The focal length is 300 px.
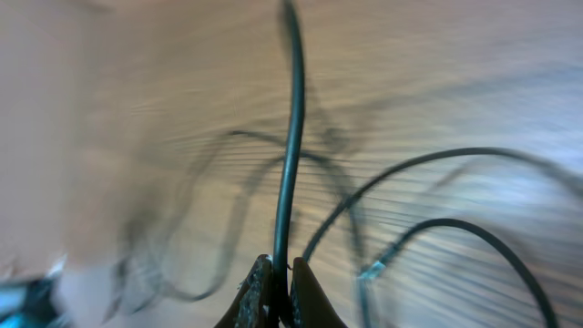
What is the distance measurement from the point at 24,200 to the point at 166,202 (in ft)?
2.001

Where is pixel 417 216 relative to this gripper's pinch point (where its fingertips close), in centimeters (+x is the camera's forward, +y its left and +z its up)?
(10.5, -8.7, -0.2)

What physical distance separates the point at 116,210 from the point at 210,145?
0.285m

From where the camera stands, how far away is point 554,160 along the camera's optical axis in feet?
0.517

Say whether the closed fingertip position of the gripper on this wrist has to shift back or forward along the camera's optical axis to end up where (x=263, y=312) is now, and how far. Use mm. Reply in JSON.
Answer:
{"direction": "back", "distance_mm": 35}

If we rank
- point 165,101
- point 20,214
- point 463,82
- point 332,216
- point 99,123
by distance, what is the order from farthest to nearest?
point 20,214 → point 99,123 → point 165,101 → point 332,216 → point 463,82

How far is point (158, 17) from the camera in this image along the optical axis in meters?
0.467

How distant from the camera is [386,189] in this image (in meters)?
0.214

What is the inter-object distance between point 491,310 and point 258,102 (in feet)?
0.823

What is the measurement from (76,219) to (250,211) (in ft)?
1.844

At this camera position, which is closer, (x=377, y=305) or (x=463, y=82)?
(x=463, y=82)

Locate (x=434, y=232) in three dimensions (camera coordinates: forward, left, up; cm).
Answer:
(19.2, -9.5, -4.6)

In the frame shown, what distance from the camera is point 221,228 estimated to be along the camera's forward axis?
0.329m

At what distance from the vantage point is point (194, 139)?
37.6 centimetres

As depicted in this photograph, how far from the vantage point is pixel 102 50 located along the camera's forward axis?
0.624 meters

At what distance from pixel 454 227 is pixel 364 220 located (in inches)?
2.38

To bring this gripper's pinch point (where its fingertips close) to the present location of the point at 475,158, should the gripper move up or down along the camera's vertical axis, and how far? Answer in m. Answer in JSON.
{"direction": "up", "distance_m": 0.038}

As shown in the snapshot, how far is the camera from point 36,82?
767mm

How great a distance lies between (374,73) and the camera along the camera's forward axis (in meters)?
0.227

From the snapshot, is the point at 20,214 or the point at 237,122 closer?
the point at 237,122

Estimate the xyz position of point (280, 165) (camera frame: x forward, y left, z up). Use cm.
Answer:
(28.1, 0.8, -0.3)

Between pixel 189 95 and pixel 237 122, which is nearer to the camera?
pixel 237 122

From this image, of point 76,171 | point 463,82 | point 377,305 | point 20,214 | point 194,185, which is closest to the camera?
point 463,82

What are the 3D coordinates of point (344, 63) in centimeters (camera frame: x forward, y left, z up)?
(24.4, -4.6, 8.2)

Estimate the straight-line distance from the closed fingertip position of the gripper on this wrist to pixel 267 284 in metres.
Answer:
0.025

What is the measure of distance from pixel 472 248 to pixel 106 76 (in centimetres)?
67.8

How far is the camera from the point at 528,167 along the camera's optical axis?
0.164m
